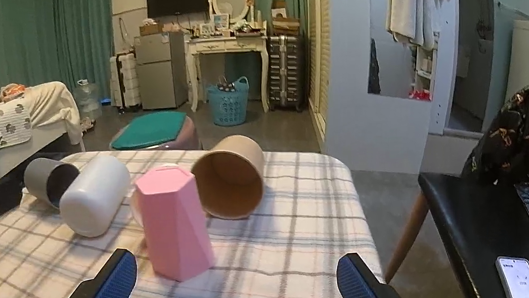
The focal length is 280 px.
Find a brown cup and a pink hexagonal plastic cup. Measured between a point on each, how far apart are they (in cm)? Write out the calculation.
Brown cup: pixel (229, 174), depth ≈ 39.0 cm
Pink hexagonal plastic cup: pixel (167, 200), depth ≈ 21.5 cm
Offset across the image ≈ 5.0 cm
Depth offset = 39.0 - 21.5 = 17.5 cm
Total distance = √(offset across the image² + depth offset²) = √(5.0² + 17.5²) = 18.2 cm
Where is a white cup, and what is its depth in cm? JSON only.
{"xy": [90, 204], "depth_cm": 27.8}
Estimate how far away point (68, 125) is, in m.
1.56
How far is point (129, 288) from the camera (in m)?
0.10
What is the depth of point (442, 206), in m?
0.41
